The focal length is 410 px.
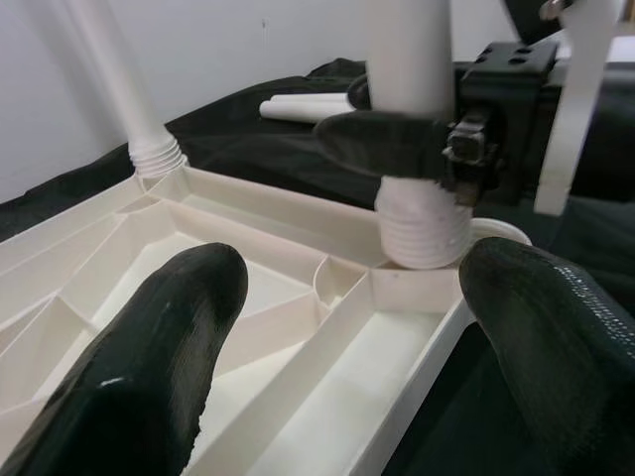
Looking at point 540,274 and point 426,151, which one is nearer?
point 540,274

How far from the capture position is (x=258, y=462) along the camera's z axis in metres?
0.178

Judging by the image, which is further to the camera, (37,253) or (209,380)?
(37,253)

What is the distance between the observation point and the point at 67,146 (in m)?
0.482

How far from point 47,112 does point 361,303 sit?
0.453 m

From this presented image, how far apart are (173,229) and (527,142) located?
29.2cm

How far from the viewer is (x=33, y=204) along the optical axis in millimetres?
383

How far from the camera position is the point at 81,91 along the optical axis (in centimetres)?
48.0

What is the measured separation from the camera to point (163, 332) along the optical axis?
0.062m

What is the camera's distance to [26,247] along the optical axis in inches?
11.96

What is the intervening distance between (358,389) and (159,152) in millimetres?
288

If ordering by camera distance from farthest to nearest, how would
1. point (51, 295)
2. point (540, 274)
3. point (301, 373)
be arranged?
point (51, 295)
point (301, 373)
point (540, 274)

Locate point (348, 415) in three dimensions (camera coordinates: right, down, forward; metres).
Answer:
(0.011, 0.086, 0.188)

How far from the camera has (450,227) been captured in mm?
189

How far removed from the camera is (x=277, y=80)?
72.6 centimetres

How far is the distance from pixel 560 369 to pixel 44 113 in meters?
0.560

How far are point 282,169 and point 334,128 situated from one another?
0.284 meters

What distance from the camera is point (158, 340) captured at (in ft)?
0.200

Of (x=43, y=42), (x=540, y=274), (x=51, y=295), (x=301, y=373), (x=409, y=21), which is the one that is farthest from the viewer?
(x=43, y=42)

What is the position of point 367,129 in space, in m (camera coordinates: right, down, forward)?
(0.018, -0.043, 0.164)

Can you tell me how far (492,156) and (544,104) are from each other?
0.023 m

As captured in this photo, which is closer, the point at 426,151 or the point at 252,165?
the point at 426,151

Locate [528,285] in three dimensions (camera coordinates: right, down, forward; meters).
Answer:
(0.038, 0.010, 0.074)
